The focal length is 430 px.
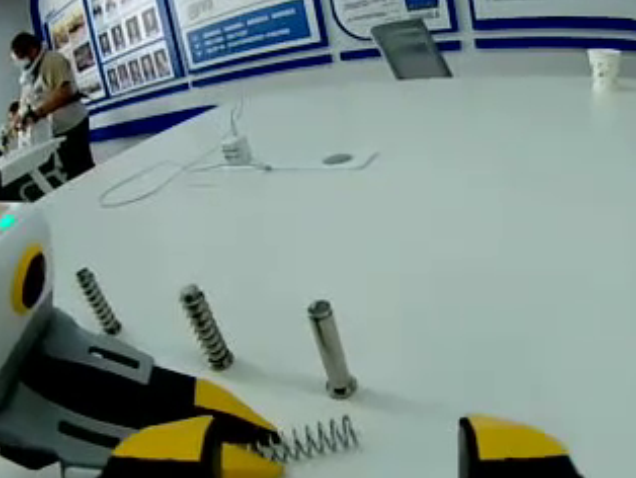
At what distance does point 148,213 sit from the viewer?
1.773ft

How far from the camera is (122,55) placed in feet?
10.39

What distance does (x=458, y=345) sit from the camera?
23.1 cm

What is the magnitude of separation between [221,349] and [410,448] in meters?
0.13

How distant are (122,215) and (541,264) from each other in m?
0.53

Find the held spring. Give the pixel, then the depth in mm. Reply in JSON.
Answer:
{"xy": [312, 434], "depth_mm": 199}

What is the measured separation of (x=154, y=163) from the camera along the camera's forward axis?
31.15 inches

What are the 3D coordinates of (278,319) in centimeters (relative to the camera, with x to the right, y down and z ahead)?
(-2.8, 5.5, 29.0)

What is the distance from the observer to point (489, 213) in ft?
1.17

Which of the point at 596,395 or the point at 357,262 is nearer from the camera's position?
the point at 596,395

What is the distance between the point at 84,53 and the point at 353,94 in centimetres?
368.9

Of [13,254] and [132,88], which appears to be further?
[132,88]

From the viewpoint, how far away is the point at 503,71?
1.89 metres

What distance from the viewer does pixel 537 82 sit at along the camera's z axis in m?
0.81

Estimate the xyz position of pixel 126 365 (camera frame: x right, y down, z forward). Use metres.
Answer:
(-0.095, 0.063, 0.189)

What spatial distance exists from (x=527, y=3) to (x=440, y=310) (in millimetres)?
2030

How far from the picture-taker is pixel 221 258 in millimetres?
388

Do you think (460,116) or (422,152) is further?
(460,116)

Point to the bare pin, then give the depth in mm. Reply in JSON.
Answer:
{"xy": [329, 345], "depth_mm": 201}
